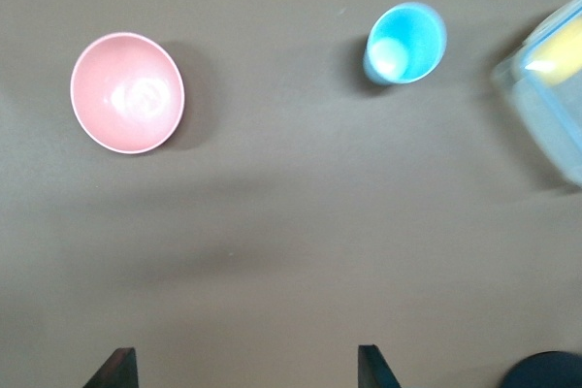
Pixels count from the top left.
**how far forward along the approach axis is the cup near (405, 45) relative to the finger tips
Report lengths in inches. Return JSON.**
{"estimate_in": 12.3}

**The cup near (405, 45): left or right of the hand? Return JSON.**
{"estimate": "right"}

